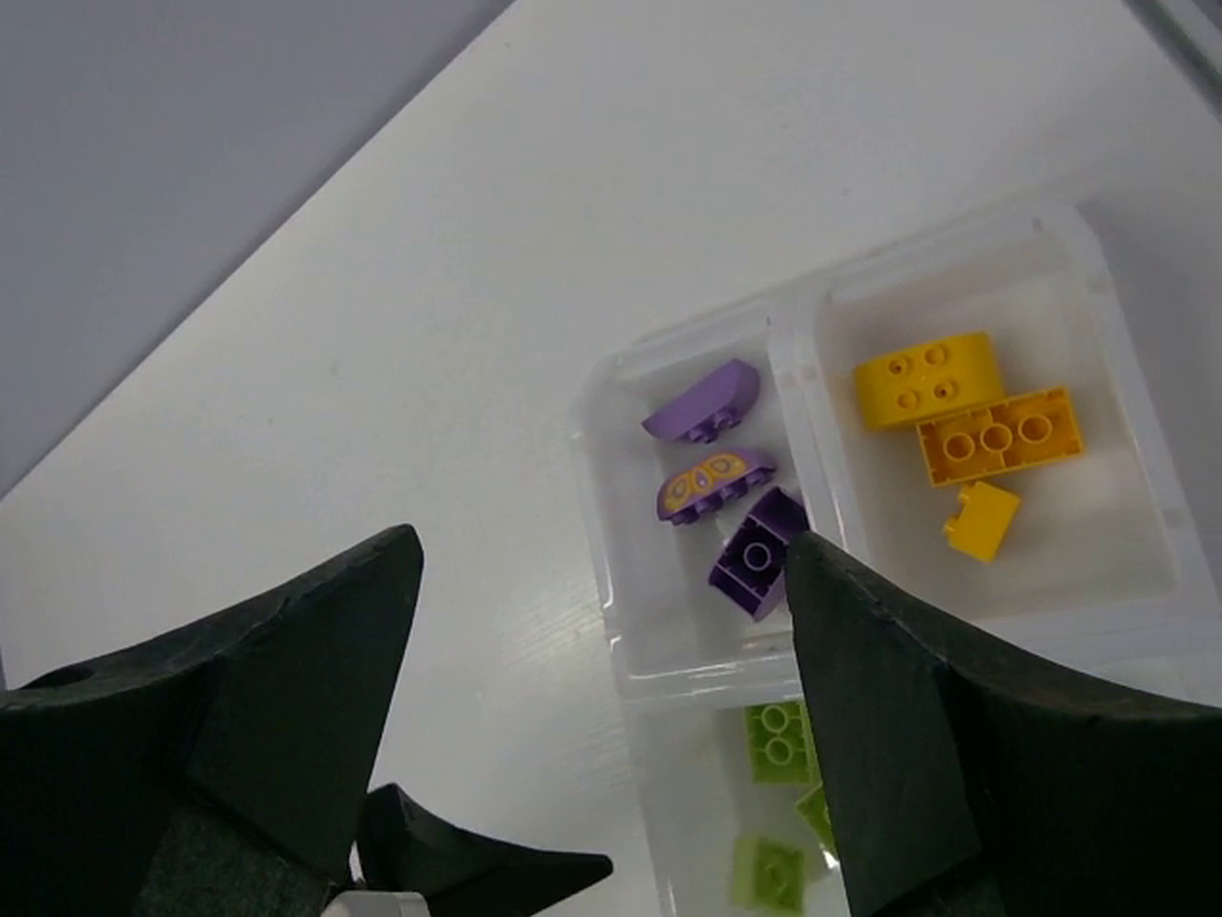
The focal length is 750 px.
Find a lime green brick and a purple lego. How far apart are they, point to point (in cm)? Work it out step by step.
Lime green brick: pixel (770, 870), depth ≈ 37.0 cm
Purple lego: pixel (715, 405), depth ≈ 38.9 cm
Difference in the image plane ≈ 23.3 cm
Depth difference = 38.9 − 37.0 = 1.9 cm
Total distance = √(difference in the image plane² + depth difference²) = √(23.3² + 1.9²) = 23.4 cm
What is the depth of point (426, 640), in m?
0.511
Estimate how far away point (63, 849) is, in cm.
6.1
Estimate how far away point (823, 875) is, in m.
0.367
